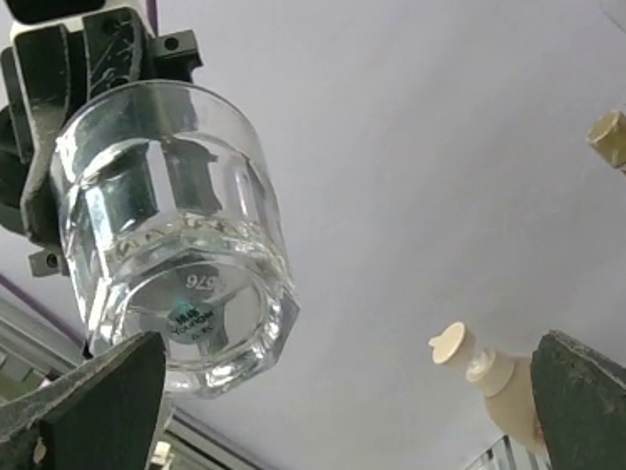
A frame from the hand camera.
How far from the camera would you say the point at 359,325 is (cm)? 76 cm
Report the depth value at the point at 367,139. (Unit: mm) 678 mm
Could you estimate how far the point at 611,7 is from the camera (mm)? 444 mm
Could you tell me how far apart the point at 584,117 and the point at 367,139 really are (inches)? 9 in
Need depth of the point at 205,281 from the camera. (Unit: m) 0.14 m
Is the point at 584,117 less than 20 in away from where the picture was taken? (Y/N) N
